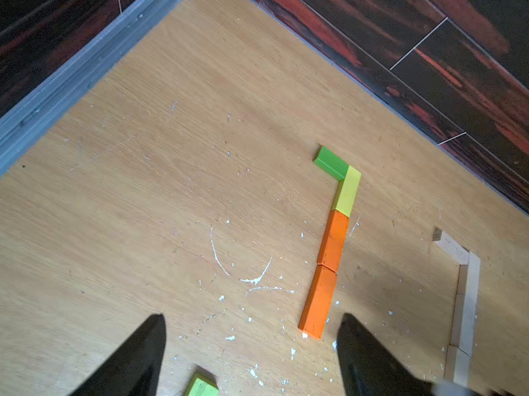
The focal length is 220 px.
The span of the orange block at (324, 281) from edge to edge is 3.5 cm.
